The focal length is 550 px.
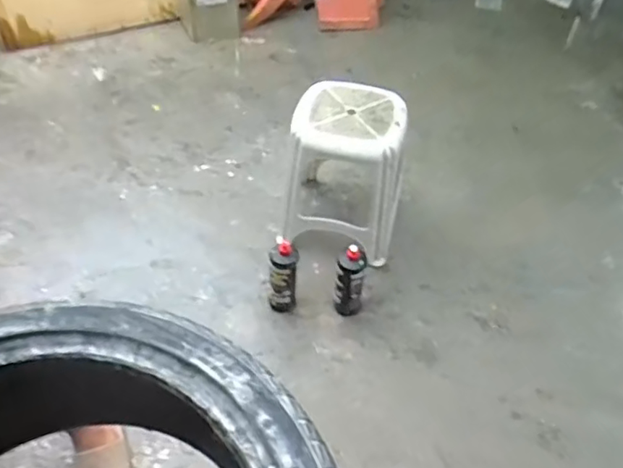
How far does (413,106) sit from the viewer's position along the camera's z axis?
2501mm

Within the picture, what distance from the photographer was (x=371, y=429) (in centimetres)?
143.0

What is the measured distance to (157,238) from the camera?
1906mm

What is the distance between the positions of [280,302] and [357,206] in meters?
0.56

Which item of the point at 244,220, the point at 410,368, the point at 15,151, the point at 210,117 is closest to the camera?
the point at 410,368

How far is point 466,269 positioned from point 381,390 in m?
0.49

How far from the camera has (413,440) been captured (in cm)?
145.2

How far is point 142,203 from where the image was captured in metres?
2.03

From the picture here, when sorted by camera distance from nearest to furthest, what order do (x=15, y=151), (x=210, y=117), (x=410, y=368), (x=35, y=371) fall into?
(x=35, y=371), (x=410, y=368), (x=15, y=151), (x=210, y=117)

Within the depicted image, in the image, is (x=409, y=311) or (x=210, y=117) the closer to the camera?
(x=409, y=311)

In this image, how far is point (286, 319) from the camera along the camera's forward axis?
1.70 metres

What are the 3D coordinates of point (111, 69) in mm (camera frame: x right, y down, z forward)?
(-924, -756, 2557)

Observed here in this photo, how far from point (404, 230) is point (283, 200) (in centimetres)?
45.3

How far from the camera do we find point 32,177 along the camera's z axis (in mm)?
2082

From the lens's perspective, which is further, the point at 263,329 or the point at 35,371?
the point at 263,329

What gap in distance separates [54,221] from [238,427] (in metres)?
1.61

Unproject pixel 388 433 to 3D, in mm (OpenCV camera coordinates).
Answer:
(201, 519, 1441)

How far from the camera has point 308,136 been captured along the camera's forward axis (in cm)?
156.0

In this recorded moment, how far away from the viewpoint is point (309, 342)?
166.7 centimetres

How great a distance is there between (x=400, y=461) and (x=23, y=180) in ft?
5.44

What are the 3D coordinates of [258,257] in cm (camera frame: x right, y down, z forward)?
(-17.0, 7.6, 178.3)

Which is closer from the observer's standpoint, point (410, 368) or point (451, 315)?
point (410, 368)

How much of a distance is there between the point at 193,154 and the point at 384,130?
903 millimetres
